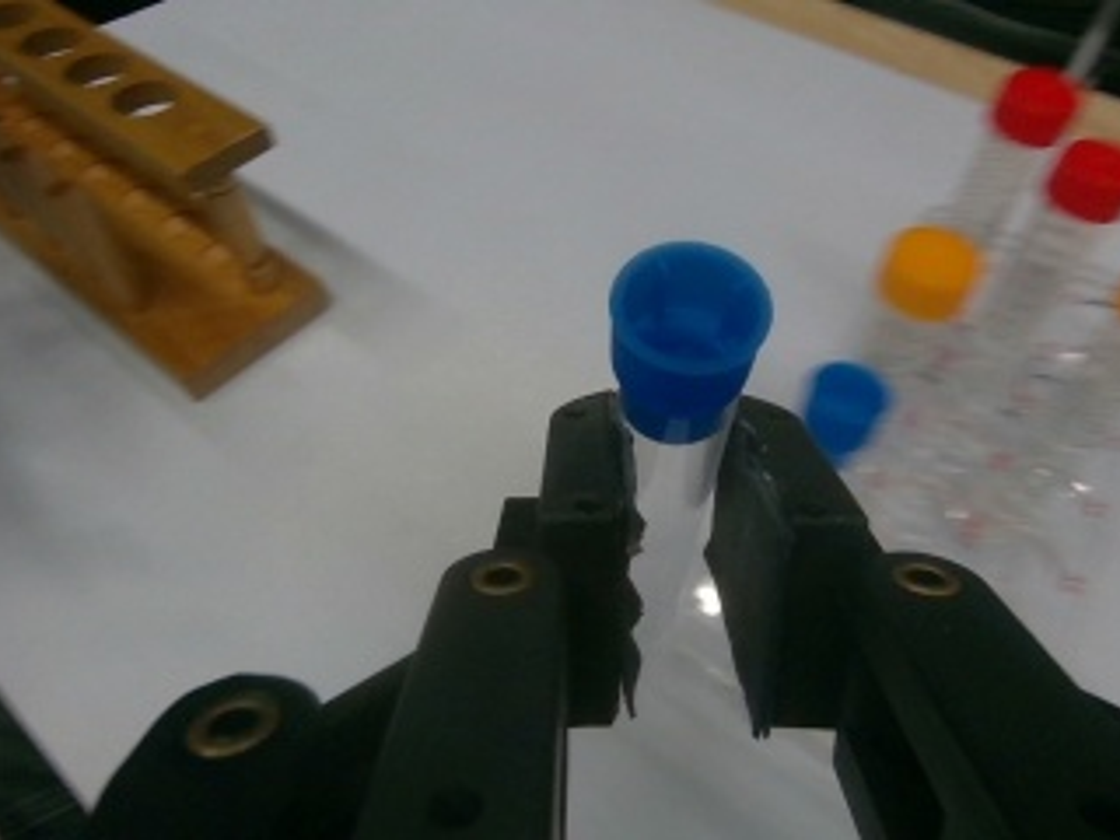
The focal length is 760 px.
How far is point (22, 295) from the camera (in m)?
0.322
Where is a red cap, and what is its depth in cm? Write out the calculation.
Location: (1034, 106)
Opposite edges: (1017, 142), (1053, 70)
Apparent span = √((1053 - 1017)² + (142 - 70)²) = 80 px
Real span ≈ 2.1 cm
Distance from the camera = focal length · real span / apparent span = 760 · 2.1 / 80 = 19.9 cm
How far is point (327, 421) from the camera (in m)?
0.286
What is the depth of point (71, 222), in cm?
26.1
